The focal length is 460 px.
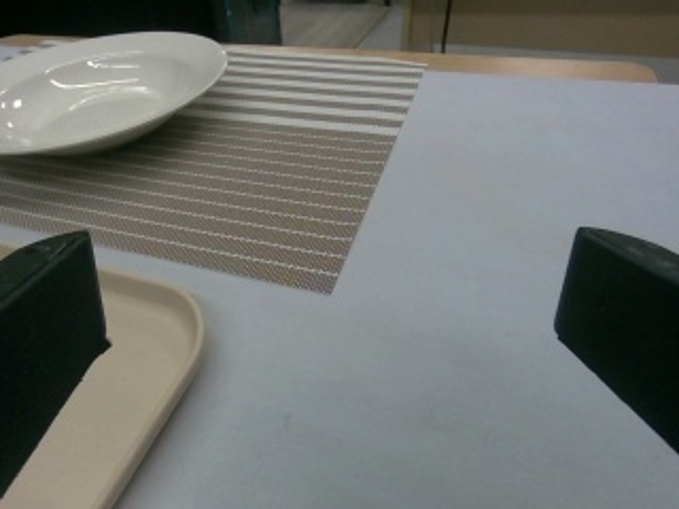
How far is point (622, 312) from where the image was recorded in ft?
0.244

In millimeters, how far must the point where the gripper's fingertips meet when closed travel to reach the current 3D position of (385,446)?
77

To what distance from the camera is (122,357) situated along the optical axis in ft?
0.602

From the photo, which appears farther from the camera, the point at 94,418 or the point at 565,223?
the point at 565,223

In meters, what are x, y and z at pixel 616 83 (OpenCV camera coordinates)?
(0.209, -0.130, 0.369)

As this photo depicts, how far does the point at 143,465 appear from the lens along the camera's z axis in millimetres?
154

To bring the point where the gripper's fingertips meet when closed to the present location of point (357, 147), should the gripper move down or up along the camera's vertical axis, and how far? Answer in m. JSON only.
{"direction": "up", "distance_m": 0.078}

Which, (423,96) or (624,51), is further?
(624,51)

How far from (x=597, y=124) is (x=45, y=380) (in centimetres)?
35.1

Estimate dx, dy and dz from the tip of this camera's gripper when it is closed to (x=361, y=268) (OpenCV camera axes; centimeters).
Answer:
(1.2, 0.0, 11.2)

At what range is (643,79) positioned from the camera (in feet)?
1.395

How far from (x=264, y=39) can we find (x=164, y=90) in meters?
1.726

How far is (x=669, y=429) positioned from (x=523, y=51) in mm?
1571

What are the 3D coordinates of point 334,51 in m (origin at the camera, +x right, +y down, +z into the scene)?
(-0.006, -0.208, 0.473)

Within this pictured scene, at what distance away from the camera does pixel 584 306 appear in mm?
81

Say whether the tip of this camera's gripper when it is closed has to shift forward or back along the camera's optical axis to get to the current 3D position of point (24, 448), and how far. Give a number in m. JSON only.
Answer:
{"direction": "back", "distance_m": 0.050}

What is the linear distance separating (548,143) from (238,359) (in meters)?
0.240

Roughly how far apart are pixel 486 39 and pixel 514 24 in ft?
0.260

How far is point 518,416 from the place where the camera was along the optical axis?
16.7 cm

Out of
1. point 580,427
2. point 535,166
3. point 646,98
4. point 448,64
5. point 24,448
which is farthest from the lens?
point 448,64

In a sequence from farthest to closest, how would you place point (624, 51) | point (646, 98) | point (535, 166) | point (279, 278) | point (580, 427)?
point (624, 51) > point (646, 98) > point (535, 166) > point (279, 278) > point (580, 427)

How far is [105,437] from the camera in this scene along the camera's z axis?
0.523ft

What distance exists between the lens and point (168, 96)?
1.175ft

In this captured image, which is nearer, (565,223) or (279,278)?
(279,278)

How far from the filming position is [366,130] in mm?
327

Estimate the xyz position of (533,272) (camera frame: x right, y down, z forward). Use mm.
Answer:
(88, 8, 220)
